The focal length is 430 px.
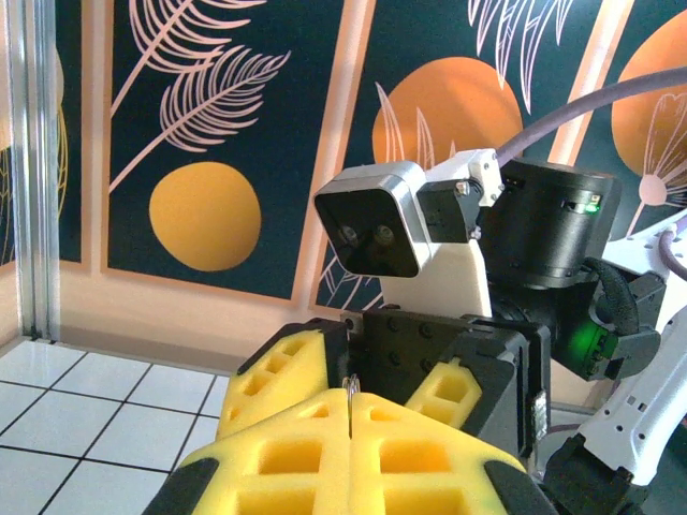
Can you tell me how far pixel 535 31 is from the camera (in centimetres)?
59.3

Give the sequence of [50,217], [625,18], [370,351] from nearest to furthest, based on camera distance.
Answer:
[370,351]
[625,18]
[50,217]

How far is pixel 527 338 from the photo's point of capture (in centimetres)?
15.7

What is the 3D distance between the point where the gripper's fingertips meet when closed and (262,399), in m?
0.069

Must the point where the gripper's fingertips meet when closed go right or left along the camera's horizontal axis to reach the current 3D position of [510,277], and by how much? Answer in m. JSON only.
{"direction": "right", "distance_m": 0.085}

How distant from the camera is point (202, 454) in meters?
0.066

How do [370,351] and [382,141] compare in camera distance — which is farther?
[382,141]

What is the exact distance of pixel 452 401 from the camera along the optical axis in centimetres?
12.8

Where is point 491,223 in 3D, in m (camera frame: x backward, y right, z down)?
(-0.223, 0.079, -0.019)

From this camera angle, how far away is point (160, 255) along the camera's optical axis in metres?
0.694

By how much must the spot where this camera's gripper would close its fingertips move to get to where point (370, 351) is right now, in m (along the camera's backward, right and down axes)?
(-0.101, 0.012, 0.008)

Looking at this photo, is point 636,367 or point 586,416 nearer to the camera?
point 636,367

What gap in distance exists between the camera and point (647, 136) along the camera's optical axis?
644 millimetres

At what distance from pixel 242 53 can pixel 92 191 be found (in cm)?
31.5

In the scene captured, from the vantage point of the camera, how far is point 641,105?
0.628 metres

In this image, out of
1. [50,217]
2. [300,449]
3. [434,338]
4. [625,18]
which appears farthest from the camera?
[50,217]

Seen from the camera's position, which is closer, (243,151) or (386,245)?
(386,245)

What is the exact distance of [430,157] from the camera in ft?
2.134

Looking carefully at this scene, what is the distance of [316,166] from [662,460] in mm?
706

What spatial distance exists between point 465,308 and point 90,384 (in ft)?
1.937

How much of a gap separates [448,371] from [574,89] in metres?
0.641

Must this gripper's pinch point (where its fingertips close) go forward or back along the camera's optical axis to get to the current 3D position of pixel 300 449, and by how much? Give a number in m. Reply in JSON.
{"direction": "back", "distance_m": 0.022}

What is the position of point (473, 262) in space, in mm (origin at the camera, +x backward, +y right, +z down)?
(-173, 54, 1)

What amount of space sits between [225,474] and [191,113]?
2.125 feet

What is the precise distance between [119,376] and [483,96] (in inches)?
26.51

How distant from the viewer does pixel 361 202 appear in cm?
16.6

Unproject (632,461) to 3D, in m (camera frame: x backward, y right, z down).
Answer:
(-0.399, 0.277, 0.192)
